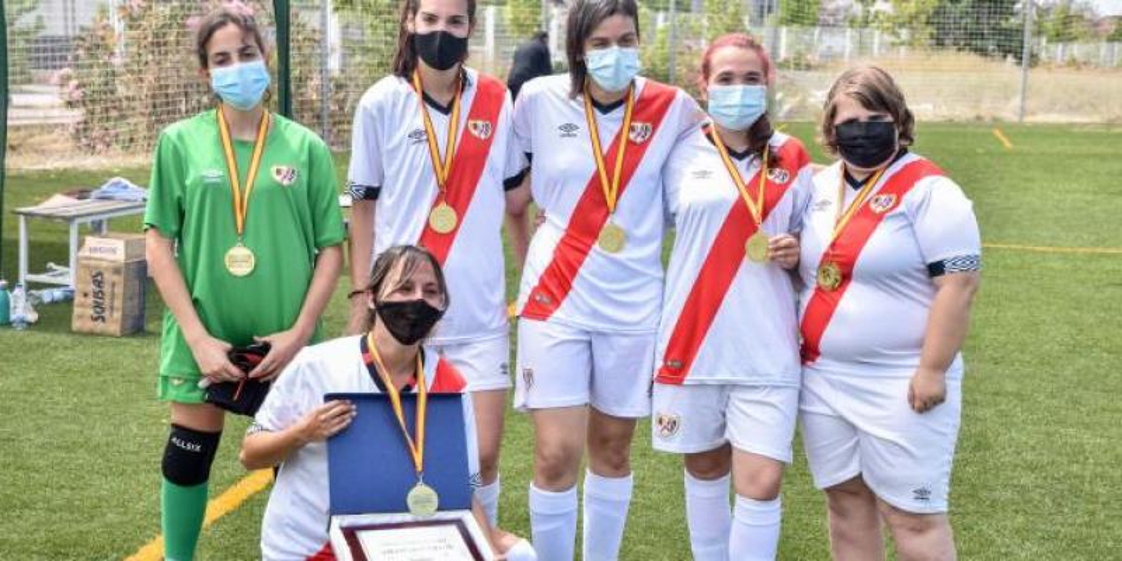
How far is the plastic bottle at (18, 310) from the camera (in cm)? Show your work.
Edge pixels: (17, 285), (18, 329)
Real size ≈ 26.0 cm
Size in the image = √((18 - 17)² + (329 - 285)²) = 44 px
Focal length ≈ 1410 px
Depth = focal length · real size / size in the image = 1410 · 26.0 / 44 = 833.2 cm
